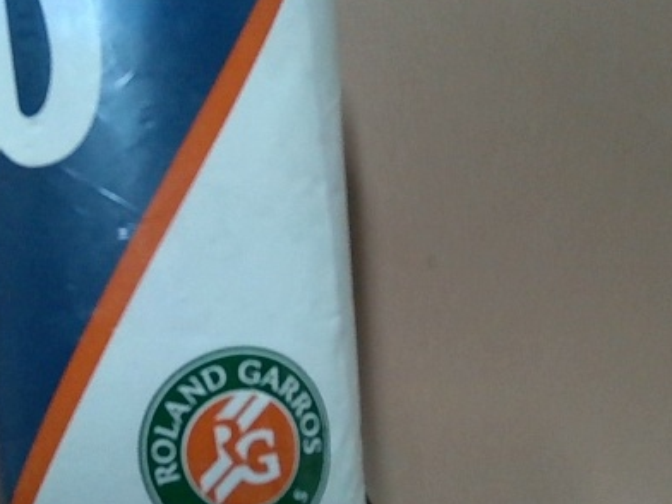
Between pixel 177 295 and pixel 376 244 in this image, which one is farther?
pixel 376 244

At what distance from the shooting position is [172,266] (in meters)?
0.091

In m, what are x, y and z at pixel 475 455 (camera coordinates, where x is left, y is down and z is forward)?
(-0.042, 0.062, 0.206)

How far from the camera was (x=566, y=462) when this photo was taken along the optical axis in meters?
0.209

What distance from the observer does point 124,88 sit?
0.088 metres

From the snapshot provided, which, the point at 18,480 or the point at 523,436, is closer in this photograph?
the point at 18,480

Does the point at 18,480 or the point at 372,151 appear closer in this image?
the point at 18,480

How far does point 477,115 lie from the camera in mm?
210

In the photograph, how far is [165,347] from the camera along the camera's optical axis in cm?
9.1

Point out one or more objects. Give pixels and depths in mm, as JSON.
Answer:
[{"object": "can", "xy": [156, 278], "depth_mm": 90}]

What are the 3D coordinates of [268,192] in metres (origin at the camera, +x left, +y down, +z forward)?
(0.010, -0.008, 0.095)

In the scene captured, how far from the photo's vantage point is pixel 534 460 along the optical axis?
208 mm

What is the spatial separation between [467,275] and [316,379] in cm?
11.7

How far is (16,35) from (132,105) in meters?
0.019

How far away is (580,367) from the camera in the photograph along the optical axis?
21.1 centimetres

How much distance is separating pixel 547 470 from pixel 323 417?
0.438ft

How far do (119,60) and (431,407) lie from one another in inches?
5.91

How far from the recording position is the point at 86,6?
0.086m
